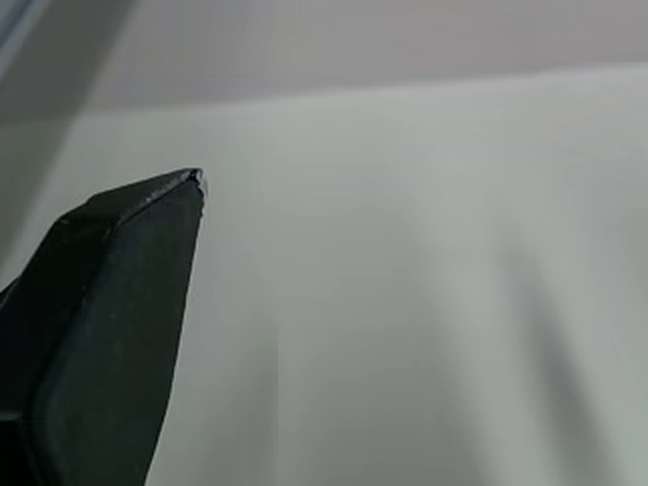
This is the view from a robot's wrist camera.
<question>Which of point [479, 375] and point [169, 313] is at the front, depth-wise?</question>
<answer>point [169, 313]</answer>
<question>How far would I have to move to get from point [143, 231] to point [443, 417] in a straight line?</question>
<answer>14.0 cm</answer>
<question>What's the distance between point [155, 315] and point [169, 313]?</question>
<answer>0.6 cm</answer>
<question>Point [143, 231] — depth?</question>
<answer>8.4 cm</answer>
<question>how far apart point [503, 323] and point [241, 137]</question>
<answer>11.1 cm</answer>
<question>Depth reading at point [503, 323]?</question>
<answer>22.4 cm</answer>
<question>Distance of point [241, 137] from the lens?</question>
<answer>27.5 cm</answer>
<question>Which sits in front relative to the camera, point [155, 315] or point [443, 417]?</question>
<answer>point [155, 315]</answer>
